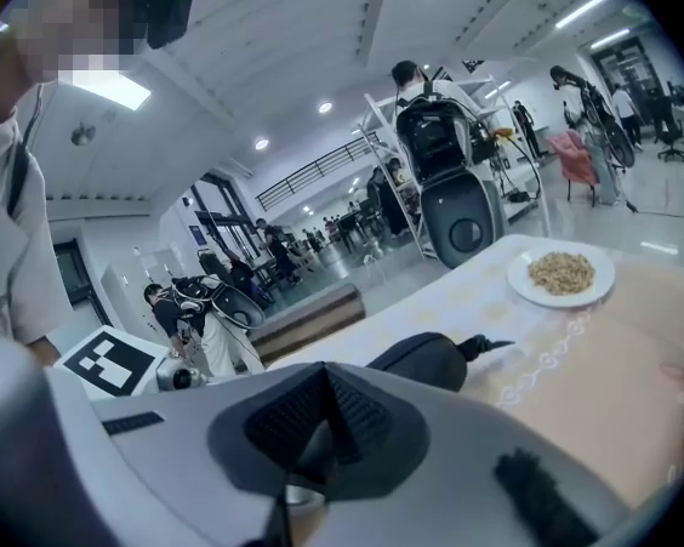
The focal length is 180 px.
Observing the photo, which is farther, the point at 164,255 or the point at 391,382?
the point at 164,255

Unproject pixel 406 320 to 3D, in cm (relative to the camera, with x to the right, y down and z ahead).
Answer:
(10.5, 7.6, 28.3)

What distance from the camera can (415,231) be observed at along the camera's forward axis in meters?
2.234

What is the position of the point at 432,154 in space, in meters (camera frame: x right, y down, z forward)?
(0.460, -0.591, 0.779)

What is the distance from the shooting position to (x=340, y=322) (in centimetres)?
199.8

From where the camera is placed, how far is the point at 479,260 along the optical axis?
0.314m

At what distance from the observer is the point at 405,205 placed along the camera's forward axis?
85.94 inches

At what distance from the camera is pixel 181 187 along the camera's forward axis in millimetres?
1953

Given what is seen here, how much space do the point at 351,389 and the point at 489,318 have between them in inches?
8.40

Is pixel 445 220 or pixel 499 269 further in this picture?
pixel 445 220

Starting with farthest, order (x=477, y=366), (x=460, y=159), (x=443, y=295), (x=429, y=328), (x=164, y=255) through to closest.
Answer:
1. (x=164, y=255)
2. (x=460, y=159)
3. (x=443, y=295)
4. (x=429, y=328)
5. (x=477, y=366)

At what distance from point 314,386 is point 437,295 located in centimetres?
27.4

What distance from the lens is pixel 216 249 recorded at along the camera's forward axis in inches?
106.28

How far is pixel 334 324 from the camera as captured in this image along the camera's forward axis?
2009mm

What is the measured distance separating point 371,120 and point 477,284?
2.296 metres

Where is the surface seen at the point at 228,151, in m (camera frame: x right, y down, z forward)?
(-1.503, -1.665, 1.922)

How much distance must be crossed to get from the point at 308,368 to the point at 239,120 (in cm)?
279.1

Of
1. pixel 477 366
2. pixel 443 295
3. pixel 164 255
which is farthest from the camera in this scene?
pixel 164 255

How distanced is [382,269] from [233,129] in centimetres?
270.7

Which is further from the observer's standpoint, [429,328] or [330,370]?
[429,328]

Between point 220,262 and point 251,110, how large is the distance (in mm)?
2247

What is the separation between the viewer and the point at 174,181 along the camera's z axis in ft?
6.005

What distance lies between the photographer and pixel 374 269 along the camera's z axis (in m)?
2.461
